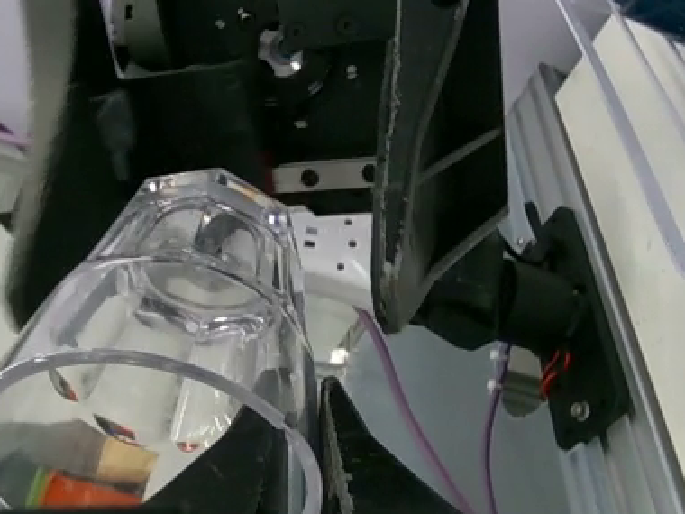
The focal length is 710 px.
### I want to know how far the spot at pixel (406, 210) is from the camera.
16.4 centimeters

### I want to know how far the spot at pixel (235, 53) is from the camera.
21.3 centimeters

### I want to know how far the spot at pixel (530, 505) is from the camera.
53.4 centimeters

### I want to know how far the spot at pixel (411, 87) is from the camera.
15.9 centimeters

